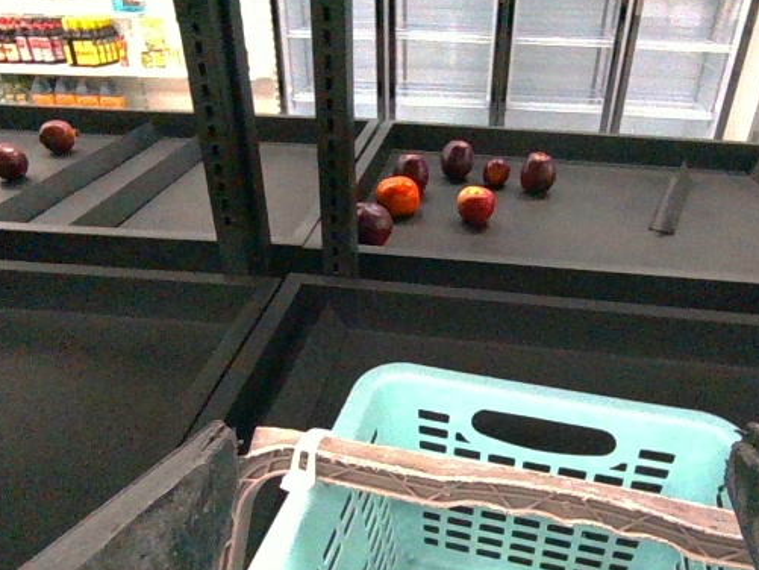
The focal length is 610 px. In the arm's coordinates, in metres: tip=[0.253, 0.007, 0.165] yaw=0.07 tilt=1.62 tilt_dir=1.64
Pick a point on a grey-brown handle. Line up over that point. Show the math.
Grey-brown handle: at (547, 493)
Going straight down, the gripper lands: below the image
Gap right in the image ≈ 0.044 m
Gap up in the image ≈ 0.100 m
Image right, in the arm's axes = (cos(yaw), sin(yaw)) = (cos(0.07), sin(0.07)) = (0.998, 0.070)
Image up, in the arm's axes = (-sin(yaw), cos(yaw)) = (-0.070, 0.998)
Move = gap right * image right + gap up * image up = 0.044 * (0.998, 0.070) + 0.100 * (-0.070, 0.998) = (0.037, 0.103) m
New position = tip + move = (0.253, 0.007) + (0.037, 0.103) = (0.290, 0.110) m
Length of the move = sqrt(0.037^2 + 0.103^2) = 0.109 m
Lined up before the move (within 0.02 m)? 0.109 >= 0.02, so no
